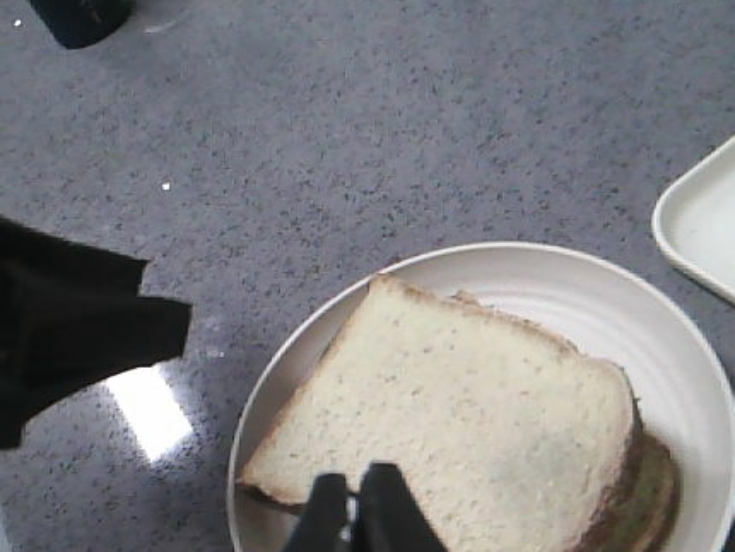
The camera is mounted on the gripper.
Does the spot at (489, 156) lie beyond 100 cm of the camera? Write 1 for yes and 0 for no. 0
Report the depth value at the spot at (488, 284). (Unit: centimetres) Depth: 39 cm.
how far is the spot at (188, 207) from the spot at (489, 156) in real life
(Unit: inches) I'd say 7 in.
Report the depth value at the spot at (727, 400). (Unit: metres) Roughly 0.30 m from the viewpoint.
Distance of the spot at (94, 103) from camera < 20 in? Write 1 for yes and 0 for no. 0
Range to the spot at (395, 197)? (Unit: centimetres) Estimated at 47 cm.
